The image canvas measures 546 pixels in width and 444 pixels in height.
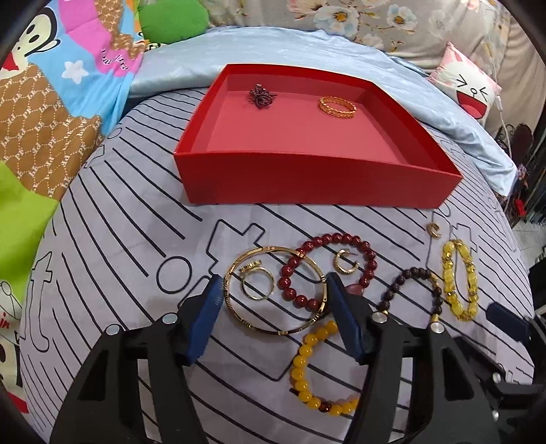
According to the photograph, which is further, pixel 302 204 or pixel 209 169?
pixel 302 204

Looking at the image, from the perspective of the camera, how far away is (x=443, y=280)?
0.13 m

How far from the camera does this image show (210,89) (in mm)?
175

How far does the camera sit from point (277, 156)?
0.12 m

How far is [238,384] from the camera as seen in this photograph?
0.294 feet

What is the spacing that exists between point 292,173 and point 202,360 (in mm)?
127

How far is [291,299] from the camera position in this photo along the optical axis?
119 mm

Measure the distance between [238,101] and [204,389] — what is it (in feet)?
1.02

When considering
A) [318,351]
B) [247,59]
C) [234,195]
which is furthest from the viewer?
[247,59]

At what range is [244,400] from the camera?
8.4cm

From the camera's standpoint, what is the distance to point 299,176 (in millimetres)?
135

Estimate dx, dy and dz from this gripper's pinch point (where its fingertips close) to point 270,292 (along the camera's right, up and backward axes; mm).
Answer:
(-2, -8, 8)

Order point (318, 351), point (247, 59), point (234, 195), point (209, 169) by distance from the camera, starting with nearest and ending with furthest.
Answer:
point (318, 351), point (209, 169), point (234, 195), point (247, 59)

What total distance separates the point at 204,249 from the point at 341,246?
0.10m

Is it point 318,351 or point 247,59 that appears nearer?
point 318,351

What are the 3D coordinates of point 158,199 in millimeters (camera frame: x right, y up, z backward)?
(-94, 19, -154)

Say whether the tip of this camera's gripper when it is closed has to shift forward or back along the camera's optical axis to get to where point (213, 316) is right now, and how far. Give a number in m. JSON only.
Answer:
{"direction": "back", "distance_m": 0.037}

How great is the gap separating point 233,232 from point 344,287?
0.08 metres

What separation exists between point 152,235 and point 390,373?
0.16 metres

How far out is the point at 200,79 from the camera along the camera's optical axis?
26.3cm

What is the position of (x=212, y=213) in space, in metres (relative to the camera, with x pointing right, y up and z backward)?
(-0.045, 0.006, -0.151)

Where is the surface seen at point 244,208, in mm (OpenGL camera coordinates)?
(-21, 10, -155)

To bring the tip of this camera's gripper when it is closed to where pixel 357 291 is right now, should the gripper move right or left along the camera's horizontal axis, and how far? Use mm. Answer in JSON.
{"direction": "right", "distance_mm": 54}

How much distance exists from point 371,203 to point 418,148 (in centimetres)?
11.5

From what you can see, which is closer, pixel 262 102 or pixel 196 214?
pixel 196 214

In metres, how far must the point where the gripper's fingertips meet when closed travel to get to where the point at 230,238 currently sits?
0.04

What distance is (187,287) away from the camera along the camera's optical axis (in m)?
0.12
